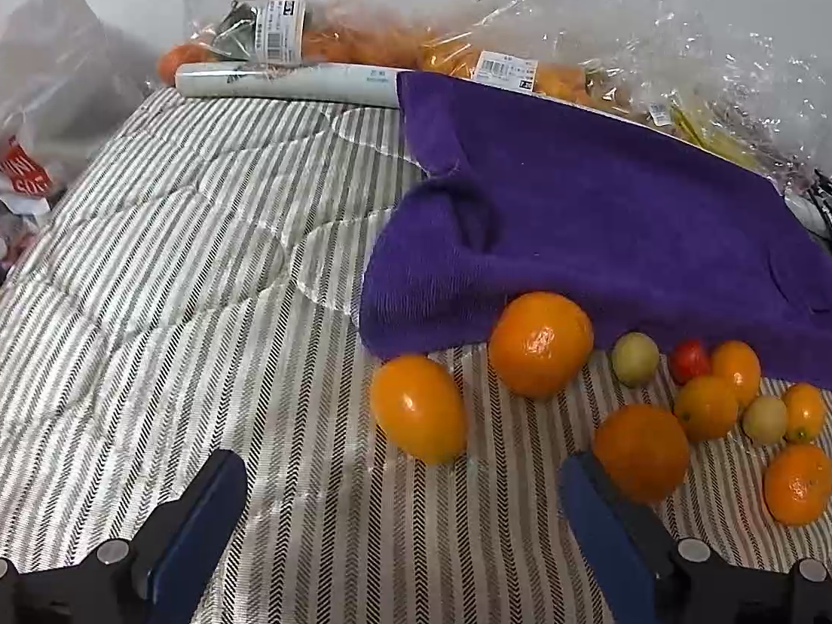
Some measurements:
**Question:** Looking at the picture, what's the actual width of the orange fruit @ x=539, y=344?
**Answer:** 4.2 cm

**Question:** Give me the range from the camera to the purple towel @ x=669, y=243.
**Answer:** 27.5 cm

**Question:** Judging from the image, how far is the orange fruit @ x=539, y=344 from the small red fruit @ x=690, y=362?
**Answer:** 9.3 cm

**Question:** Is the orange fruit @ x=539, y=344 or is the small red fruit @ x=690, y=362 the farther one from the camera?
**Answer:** the small red fruit

